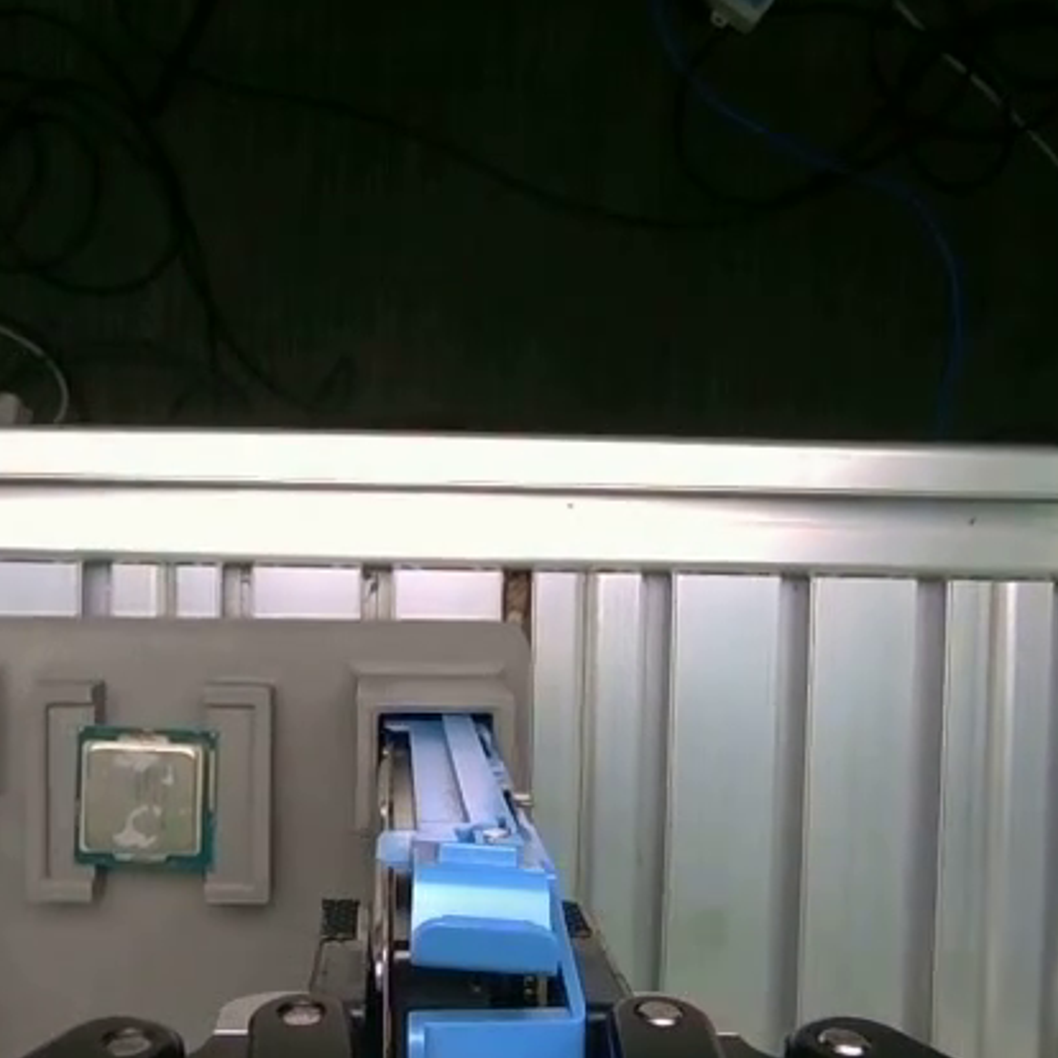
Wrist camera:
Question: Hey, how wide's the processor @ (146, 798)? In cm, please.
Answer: 3.5 centimetres

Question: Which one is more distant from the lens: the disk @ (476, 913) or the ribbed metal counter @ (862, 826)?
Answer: the ribbed metal counter

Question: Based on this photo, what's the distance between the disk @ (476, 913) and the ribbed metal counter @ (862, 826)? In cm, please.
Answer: 20.4 centimetres

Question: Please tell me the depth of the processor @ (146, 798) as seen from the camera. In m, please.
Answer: 0.266 metres

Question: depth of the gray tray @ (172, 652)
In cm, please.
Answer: 27.6 centimetres

